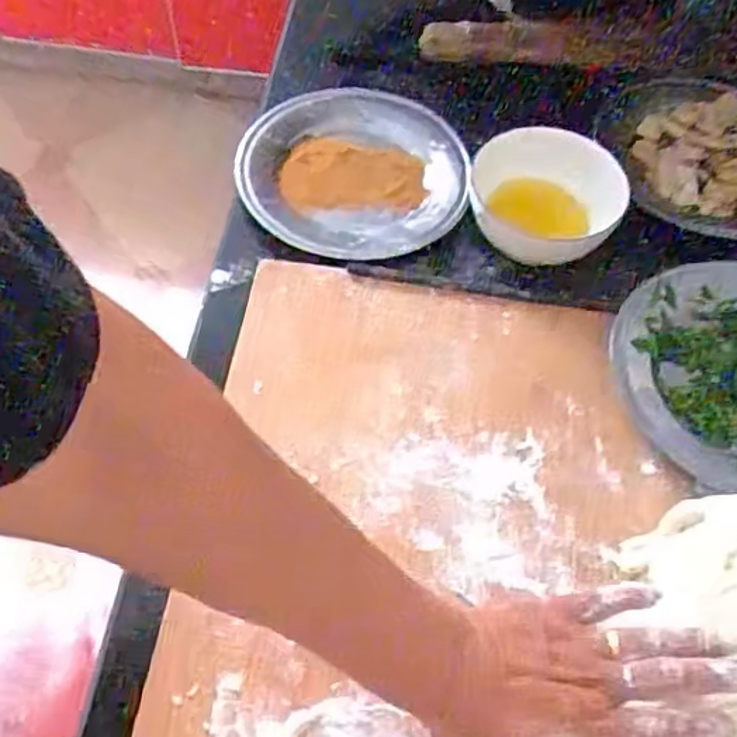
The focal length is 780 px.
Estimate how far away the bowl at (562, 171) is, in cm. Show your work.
Opposite edges: (469, 195), (630, 195)
True size: about 13.8 cm
Apparent size = 630 - 469 = 161 px
Depth = focal length * true size / apparent size = 780 * 13.8 / 161 = 66.9 cm
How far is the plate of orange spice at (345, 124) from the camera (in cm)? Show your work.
Opposite edges: (233, 174), (471, 174)
True size: about 22.0 cm
Apparent size = 471 - 233 = 238 px
Depth = focal length * true size / apparent size = 780 * 22.0 / 238 = 72.1 cm
